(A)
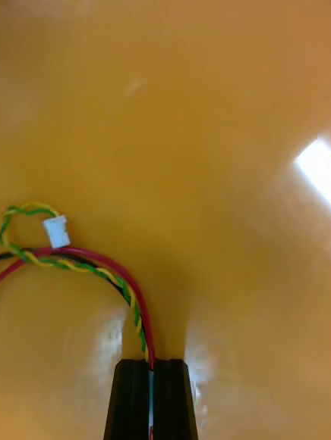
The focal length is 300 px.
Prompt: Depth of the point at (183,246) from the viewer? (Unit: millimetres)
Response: 94 mm

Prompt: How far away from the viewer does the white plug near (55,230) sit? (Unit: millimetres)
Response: 90 mm

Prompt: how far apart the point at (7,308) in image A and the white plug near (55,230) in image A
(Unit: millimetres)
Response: 38 mm

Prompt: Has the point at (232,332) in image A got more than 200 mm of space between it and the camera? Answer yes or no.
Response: No

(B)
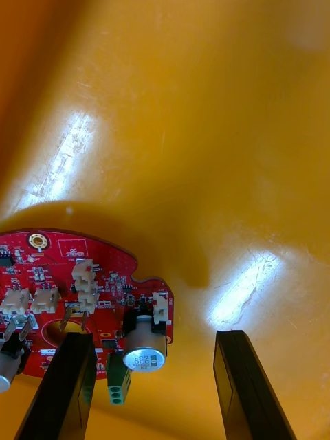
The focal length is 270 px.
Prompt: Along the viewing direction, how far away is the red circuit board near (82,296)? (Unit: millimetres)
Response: 94 mm

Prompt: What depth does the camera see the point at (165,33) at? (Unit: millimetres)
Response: 84 mm

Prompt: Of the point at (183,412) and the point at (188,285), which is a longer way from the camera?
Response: The point at (183,412)

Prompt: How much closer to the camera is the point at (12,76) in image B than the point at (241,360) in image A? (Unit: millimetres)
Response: 27 mm

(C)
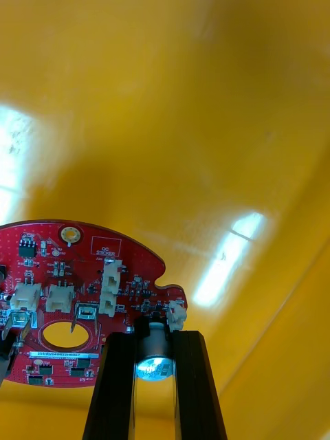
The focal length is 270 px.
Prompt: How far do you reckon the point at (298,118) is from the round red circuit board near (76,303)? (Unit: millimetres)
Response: 140 mm

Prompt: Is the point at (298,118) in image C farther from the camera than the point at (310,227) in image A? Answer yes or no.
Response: Yes

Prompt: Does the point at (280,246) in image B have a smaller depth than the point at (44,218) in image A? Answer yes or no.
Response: No

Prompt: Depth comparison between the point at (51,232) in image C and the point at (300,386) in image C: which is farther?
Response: The point at (300,386) in image C

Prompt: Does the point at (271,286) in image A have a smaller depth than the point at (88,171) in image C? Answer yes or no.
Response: Yes

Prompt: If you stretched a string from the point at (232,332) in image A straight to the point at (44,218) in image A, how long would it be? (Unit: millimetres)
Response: 74 mm

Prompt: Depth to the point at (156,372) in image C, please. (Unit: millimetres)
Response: 101 mm

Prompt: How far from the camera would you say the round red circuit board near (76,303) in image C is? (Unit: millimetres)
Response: 111 mm

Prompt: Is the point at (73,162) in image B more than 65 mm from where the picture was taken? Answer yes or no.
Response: Yes

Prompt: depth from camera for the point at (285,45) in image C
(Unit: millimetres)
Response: 124 mm

